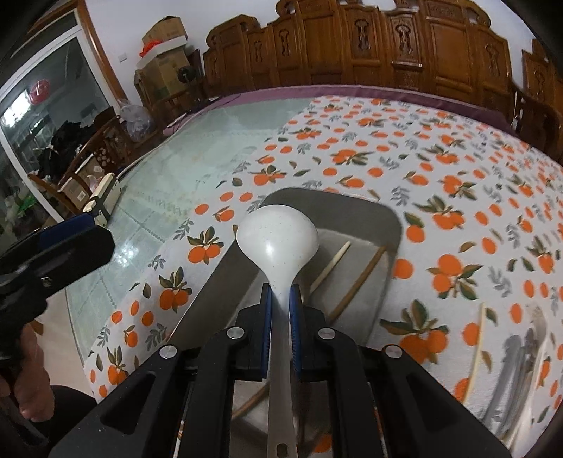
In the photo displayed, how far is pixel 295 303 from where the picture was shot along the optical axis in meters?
0.102

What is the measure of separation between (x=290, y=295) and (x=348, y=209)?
0.104 m

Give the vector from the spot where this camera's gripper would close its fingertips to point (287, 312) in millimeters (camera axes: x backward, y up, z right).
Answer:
(16, -4, 3)

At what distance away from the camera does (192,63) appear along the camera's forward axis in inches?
52.75

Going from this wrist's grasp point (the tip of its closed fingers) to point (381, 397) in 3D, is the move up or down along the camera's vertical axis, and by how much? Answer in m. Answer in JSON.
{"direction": "down", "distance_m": 0.019}

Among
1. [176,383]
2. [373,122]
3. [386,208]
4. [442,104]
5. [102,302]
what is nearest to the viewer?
[176,383]

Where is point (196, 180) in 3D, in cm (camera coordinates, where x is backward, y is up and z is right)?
(-38.0, 10.8, -15.8)

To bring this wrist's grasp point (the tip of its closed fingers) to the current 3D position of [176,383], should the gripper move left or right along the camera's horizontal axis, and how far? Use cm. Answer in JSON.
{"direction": "left", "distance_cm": 3.7}

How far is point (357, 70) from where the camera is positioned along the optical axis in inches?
32.73

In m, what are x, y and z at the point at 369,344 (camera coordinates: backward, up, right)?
(-0.144, -0.083, 0.070)

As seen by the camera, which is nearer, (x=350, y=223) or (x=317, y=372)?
(x=317, y=372)

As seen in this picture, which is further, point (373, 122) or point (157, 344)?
point (373, 122)

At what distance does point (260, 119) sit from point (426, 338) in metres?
0.551

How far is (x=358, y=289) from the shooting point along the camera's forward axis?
6.84 inches

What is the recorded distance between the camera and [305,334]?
3.21 inches

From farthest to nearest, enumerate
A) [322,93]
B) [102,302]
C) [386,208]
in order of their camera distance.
[322,93]
[102,302]
[386,208]

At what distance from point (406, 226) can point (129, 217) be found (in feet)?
1.637

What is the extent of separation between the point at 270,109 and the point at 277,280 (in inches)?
21.87

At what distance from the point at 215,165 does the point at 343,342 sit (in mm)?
402

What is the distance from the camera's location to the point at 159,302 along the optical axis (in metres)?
0.222

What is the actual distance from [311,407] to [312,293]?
0.098 m

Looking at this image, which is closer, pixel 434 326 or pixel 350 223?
pixel 434 326

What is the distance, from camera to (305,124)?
399 millimetres

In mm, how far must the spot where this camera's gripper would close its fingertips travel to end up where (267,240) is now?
36

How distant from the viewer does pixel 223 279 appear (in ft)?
0.563

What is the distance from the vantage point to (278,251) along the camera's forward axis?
0.126 metres

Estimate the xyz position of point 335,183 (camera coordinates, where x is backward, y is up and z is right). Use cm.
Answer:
(-26.5, 6.9, 7.0)
